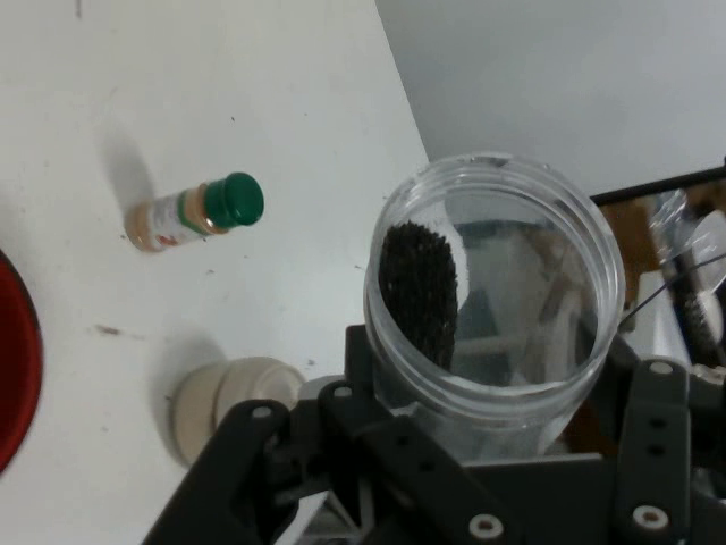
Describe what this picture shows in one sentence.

A black gripper holds a clear open jar with some dark contents above a white surface, where a small green-capped bottle, a pale container and part of a red object can be seen.

I want to know how far the spot at (673, 199) is from the camera. Report lengths in centimeters.

146.6 cm.

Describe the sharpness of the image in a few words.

Somewhat soft and slightly blurry.

The spot at (57, 17) is how far from the camera? Report lengths in centimeters.

47.9 cm.

Which of these two is further from the camera: the spot at (365, 244), the spice bottle at (196, 212)?

The spot at (365, 244).

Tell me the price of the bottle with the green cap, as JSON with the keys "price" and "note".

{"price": null, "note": "The price can't be told from the photo."}

